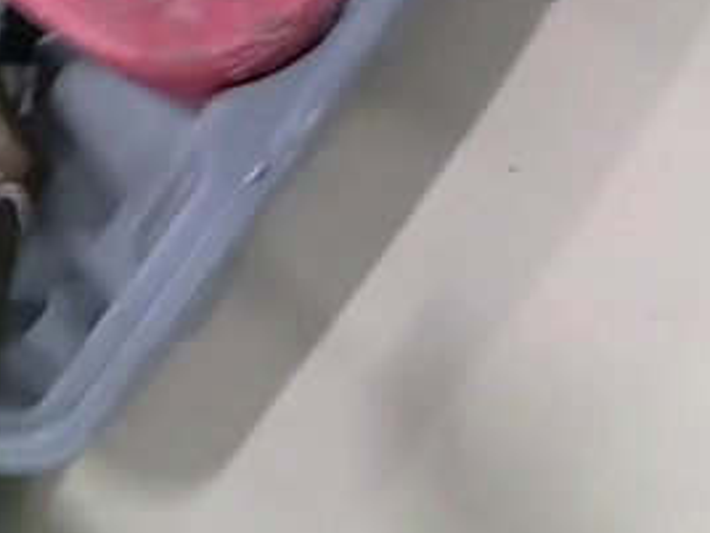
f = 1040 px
- Checking: how far is the spot at pixel (425, 41) from the spot at pixel (491, 234)? (in centimeters) Don't use digits.
- three centimetres
- distance camera the spot at pixel (35, 49)
(in centimeters) Don't use digits.
- sixteen centimetres
- Distance from the spot at pixel (260, 319) to the spot at pixel (35, 49)? (in centimeters) Don't use digits.
- six centimetres
